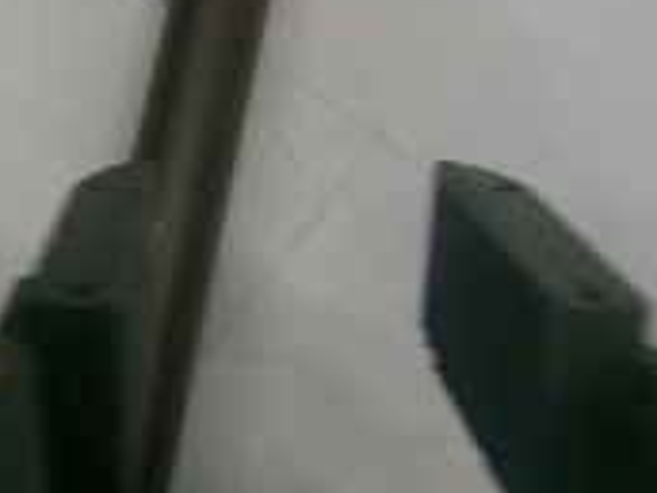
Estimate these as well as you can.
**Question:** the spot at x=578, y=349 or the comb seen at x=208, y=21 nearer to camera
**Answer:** the spot at x=578, y=349

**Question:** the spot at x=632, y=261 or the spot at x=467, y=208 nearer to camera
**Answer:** the spot at x=467, y=208

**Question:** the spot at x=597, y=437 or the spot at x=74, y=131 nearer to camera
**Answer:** the spot at x=597, y=437

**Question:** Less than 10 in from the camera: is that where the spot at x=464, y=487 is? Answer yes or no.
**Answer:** yes

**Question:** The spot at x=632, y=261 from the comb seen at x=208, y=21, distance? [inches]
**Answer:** around 3.5 in

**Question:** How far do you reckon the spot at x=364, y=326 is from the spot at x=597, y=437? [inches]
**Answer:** around 3.1 in

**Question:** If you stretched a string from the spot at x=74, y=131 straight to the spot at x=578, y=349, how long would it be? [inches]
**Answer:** around 4.3 in

